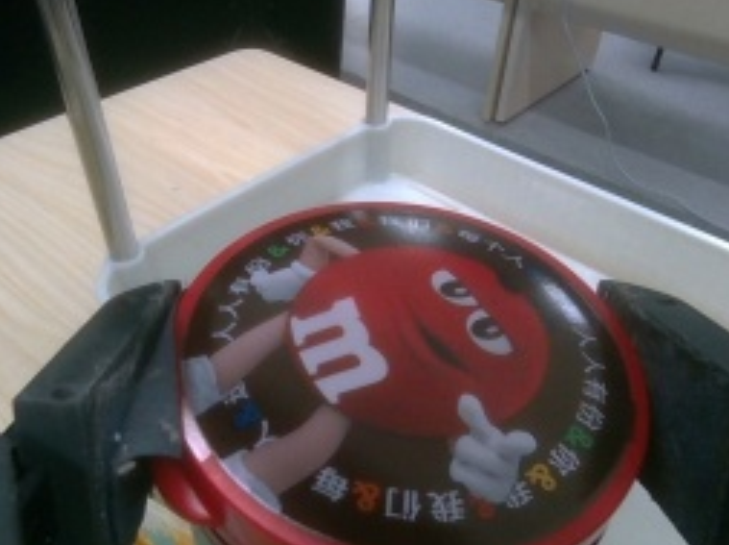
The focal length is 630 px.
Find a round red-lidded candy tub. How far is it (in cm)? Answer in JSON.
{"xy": [401, 480], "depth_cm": 6.9}
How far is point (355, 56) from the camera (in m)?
2.287
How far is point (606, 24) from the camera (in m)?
1.646
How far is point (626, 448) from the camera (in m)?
0.075
